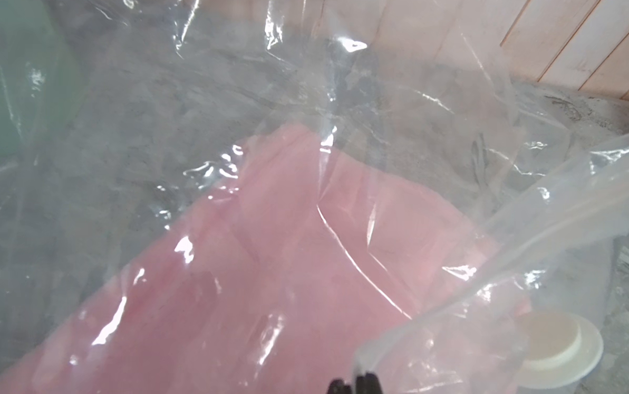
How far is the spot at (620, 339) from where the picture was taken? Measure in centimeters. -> 24.5 centimeters
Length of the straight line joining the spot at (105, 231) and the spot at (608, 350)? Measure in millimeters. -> 355 millimeters
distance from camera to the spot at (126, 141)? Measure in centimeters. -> 26.8 centimeters
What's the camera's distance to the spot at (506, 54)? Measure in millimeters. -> 380 millimeters
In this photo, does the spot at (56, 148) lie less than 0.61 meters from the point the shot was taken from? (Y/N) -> Y
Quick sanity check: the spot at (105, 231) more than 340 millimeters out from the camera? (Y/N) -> N
